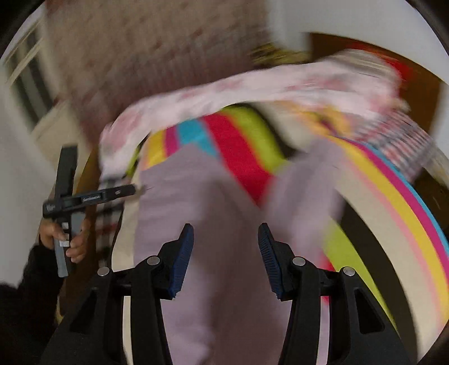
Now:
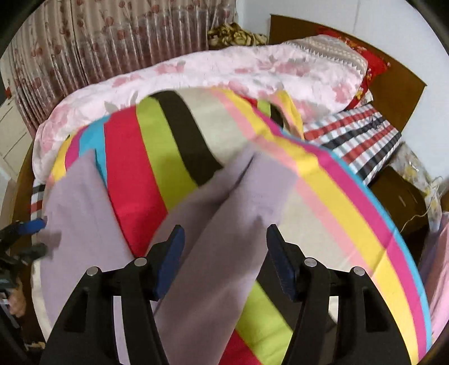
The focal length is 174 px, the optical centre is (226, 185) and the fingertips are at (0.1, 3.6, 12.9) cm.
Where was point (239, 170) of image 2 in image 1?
[320, 156]
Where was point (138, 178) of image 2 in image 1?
[247, 160]
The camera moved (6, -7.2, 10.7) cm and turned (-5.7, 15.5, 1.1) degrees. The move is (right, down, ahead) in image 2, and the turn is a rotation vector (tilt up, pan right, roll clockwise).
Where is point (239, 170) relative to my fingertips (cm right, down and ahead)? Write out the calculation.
Match in image 1: (320, 156)
Lens distortion: too large to triangulate
Estimated depth ≈ 18.6 cm
Right of the camera = (x - centre x) × depth / focal length = (239 - 226) × 18.6 / 174 = 1.4 cm
Down from the camera = (y - centre y) × depth / focal length = (170 - 185) × 18.6 / 174 = -1.6 cm
From the fingertips = (right, down, depth) - fingertips = (1.4, -1.6, 18.6) - (0.1, 3.6, 12.9) = (1.3, -5.2, 5.7) cm
Between the fingers? no
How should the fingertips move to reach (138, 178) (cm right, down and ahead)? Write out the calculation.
Match in image 1: (247, 160)
Lens distortion: too large to triangulate
Estimated depth ≈ 20.0 cm
Right of the camera ≈ -11.1 cm
Down from the camera ≈ -0.9 cm
From the fingertips = (right, down, depth) - fingertips = (-11.1, -0.9, 20.0) - (0.1, 3.6, 12.9) = (-11.2, -4.5, 7.1) cm
Between the fingers? no
